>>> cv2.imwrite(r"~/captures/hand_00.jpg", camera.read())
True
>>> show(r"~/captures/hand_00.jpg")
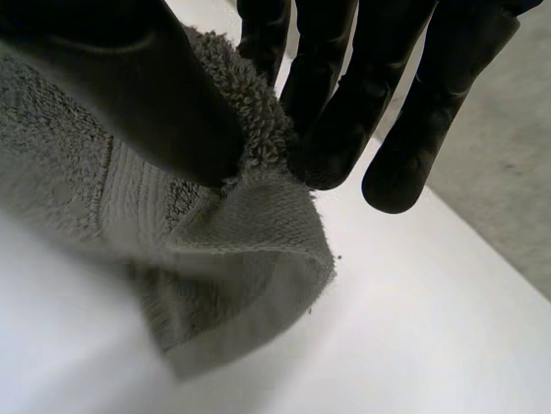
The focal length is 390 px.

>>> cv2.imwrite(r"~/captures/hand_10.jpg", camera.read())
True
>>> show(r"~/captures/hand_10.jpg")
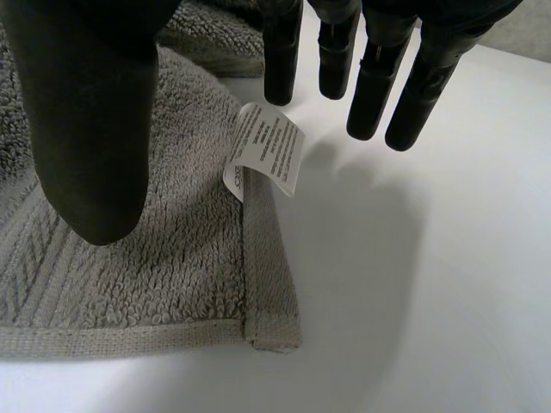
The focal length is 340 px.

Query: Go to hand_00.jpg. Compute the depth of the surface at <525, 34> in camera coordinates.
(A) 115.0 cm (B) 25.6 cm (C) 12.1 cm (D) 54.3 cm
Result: D
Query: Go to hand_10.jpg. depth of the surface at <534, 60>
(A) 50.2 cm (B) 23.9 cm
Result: A
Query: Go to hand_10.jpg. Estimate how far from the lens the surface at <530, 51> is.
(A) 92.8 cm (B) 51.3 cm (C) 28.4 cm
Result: B
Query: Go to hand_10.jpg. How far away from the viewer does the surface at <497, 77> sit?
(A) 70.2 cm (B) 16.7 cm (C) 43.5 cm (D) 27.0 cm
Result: C
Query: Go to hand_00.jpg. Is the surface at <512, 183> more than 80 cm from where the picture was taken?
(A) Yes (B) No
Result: B
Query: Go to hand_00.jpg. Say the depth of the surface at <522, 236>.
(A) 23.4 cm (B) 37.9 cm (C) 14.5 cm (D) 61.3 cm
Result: D
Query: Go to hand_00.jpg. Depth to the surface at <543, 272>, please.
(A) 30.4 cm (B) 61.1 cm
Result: B
